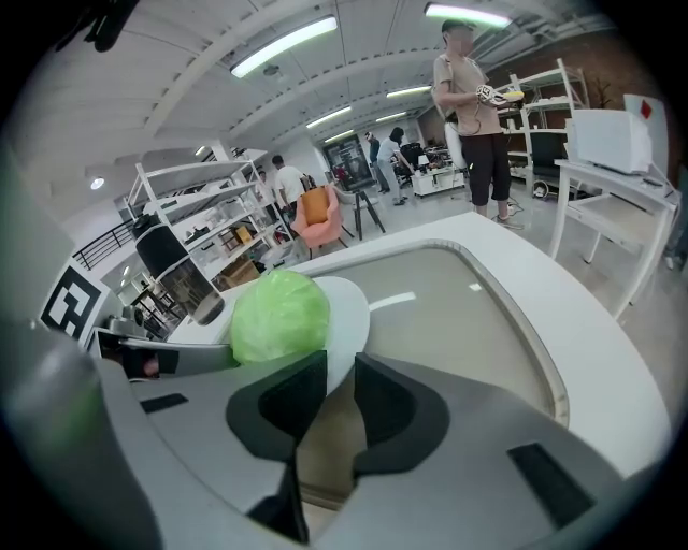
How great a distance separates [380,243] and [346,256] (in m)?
0.063

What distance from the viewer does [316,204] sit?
2.080 meters

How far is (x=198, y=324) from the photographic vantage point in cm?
29.6

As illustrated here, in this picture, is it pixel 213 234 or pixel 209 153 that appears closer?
pixel 213 234

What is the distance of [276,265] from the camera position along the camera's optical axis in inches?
81.63

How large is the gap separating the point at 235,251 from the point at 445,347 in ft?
7.454

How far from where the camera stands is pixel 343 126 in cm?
411.4

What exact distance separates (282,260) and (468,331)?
2.159m

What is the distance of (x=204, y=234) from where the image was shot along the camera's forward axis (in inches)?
55.16

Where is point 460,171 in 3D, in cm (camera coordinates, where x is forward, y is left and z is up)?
(237.2, -222.8, 189.7)

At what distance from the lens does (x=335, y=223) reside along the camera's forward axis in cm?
194.6

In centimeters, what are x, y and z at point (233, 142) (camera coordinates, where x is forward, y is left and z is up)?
(271.9, 249.8, 298.3)

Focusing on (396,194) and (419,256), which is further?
(396,194)

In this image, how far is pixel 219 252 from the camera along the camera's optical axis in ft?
5.224

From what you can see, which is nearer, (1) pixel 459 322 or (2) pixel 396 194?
(1) pixel 459 322

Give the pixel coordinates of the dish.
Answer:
(349, 313)

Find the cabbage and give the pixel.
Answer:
(281,315)

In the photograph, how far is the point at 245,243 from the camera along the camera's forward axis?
2.109m

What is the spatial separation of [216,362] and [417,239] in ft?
0.961
